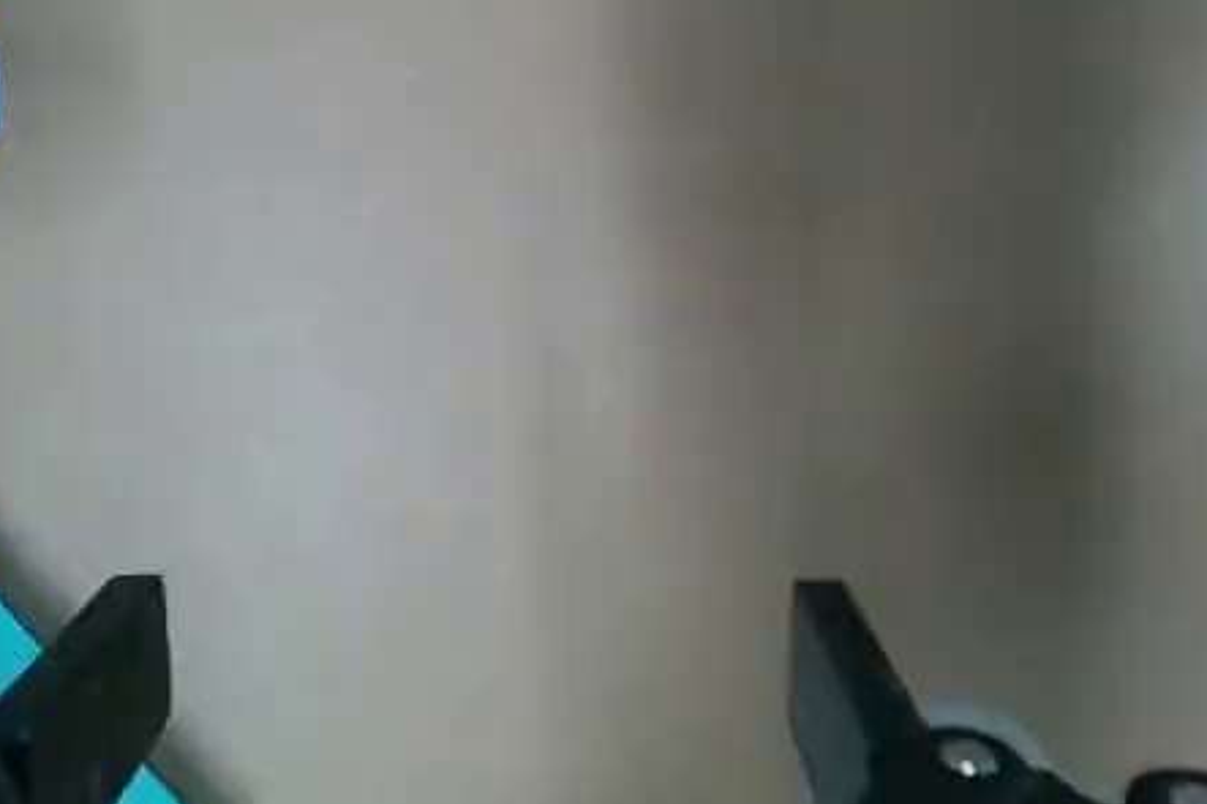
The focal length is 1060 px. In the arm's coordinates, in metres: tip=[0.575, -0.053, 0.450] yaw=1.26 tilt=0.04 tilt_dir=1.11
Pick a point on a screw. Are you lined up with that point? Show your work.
Screw: at (1200, 802)
Spot straight below the gripper: (505, 235)
Error right in the image ~ 0.062 m
Error up in the image ~ 0.014 m (as if seen from straight overhead; perspective puts the point's pixel below the landing spot)
Image right, in the arm's axes = (cos(yaw), sin(yaw)) = (cos(1.26), sin(1.26)) = (0.306, 0.952)
Image up, in the arm's axes = (-sin(yaw), cos(yaw)) = (-0.952, 0.306)
Move = error right * image right + error up * image up = 0.062 * (0.306, 0.952) + 0.014 * (-0.952, 0.306) = (0.006, 0.063) m
Target = tip + move = (0.575, -0.053) + (0.006, 0.063) = (0.581, 0.010) m
Length of the move = sqrt(0.006**2 + 0.063**2) = 0.063 m
Lined up (within 0.02 m)? 0.063 >= 0.02, so no
